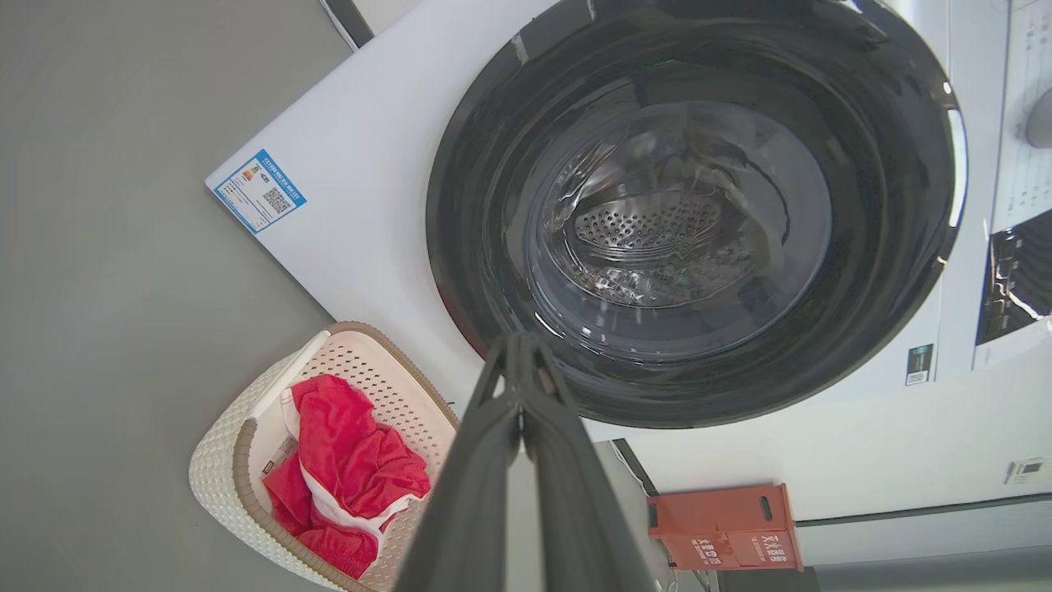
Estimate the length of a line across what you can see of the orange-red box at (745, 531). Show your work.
Physical span ≈ 53.5 cm
Opposite edges: (659, 539), (794, 527)
Apparent span = √((794 - 659)² + (539 - 527)²) = 136 px
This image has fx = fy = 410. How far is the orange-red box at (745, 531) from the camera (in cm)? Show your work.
Depth = focal length × physical span / apparent span = 410 × 53.5 / 136 = 161.3 cm
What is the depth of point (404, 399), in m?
0.592
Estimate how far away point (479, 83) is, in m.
0.351
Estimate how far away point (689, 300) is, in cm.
52.3
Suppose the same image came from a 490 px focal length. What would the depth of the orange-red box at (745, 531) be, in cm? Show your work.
Depth = focal length × physical span / apparent span = 490 × 53.5 / 136 = 192.8 cm
